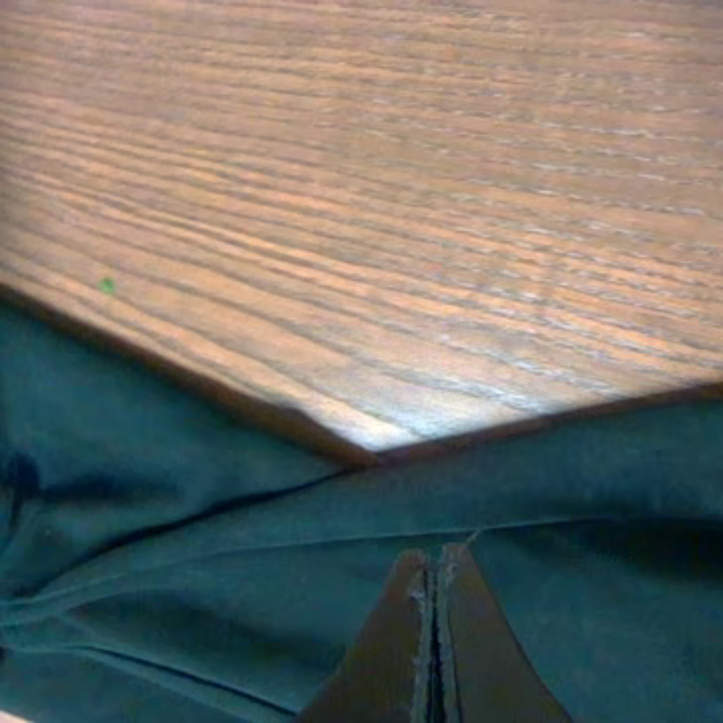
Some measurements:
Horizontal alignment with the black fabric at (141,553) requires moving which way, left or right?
Left, I think.
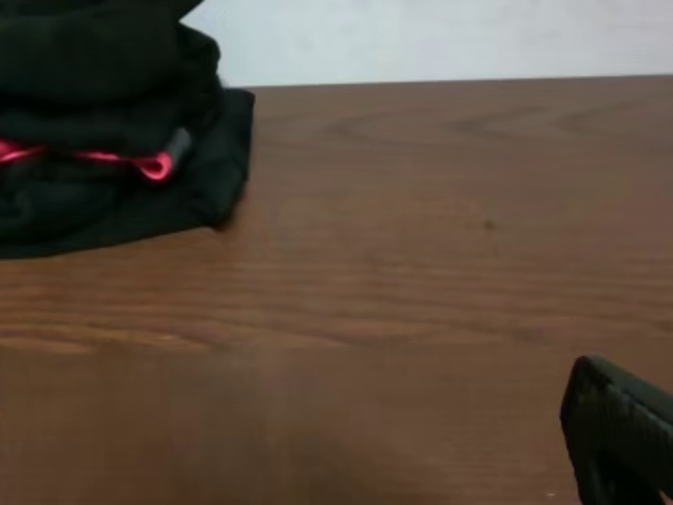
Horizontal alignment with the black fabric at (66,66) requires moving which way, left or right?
Left, I think.
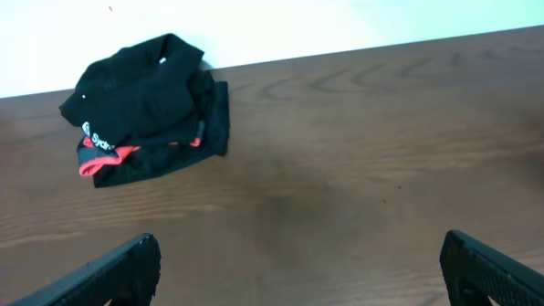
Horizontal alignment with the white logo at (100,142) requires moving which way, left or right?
Left, I think.
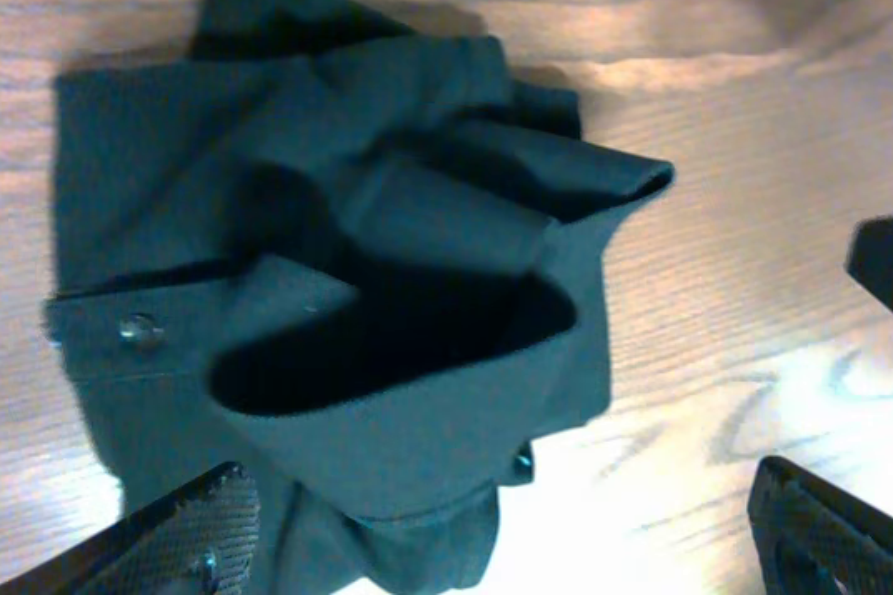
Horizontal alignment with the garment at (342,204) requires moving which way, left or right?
Left, I think.
